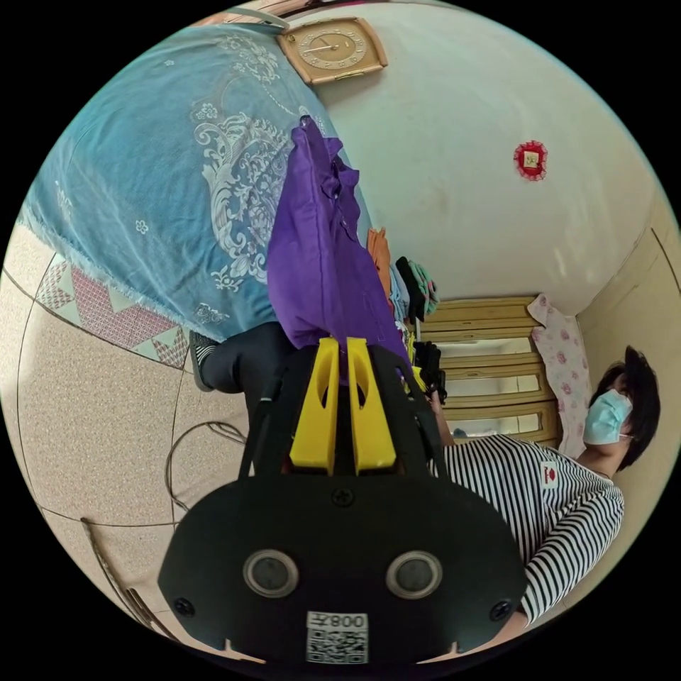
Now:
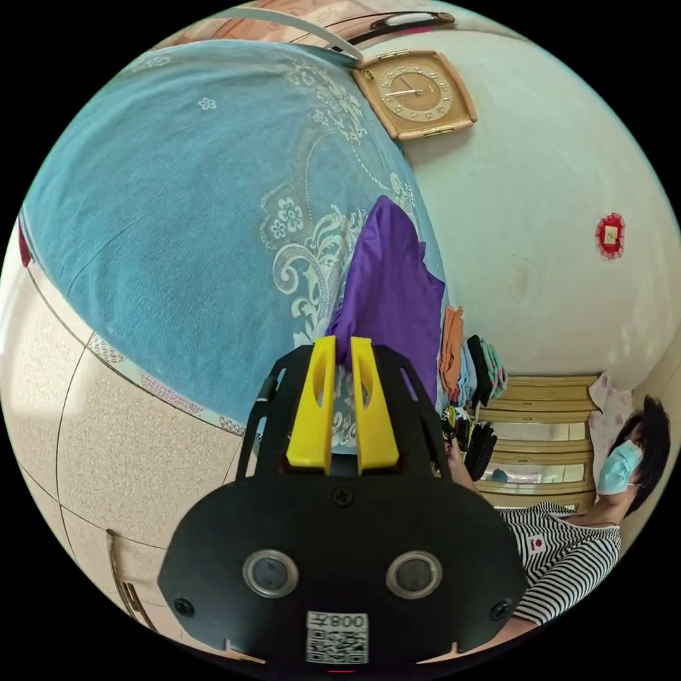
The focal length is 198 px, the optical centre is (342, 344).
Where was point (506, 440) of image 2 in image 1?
[452, 358]
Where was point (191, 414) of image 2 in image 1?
[129, 349]
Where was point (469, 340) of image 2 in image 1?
[398, 262]
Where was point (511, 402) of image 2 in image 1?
[450, 323]
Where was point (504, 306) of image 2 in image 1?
[427, 228]
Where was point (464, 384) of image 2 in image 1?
[397, 300]
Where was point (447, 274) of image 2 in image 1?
[366, 198]
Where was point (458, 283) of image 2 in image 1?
[379, 208]
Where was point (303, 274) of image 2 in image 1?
[215, 138]
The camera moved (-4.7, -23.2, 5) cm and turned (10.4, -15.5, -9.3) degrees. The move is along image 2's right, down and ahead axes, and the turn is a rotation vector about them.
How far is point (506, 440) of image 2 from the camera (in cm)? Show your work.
In image 1: (452, 358)
Lens distortion: too large to triangulate
Estimated depth ~ 127.8 cm
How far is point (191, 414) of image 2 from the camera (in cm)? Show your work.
In image 1: (129, 349)
Lens distortion: too large to triangulate
Estimated depth ~ 53.2 cm
